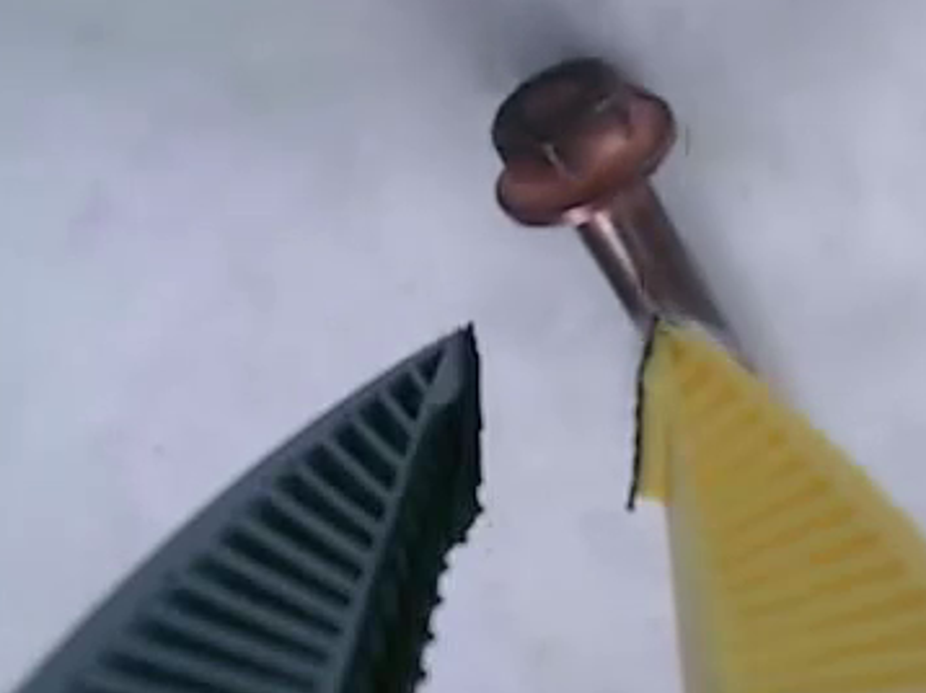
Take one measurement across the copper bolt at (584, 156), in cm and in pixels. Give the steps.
Actual span ≈ 3.0 cm
Endpoints: (560, 66), (627, 310)
Span in pixels = √((627 - 560)² + (310 - 66)²) = 253 px
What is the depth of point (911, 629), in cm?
8.6
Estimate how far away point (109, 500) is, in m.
0.185
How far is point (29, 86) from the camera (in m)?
0.147
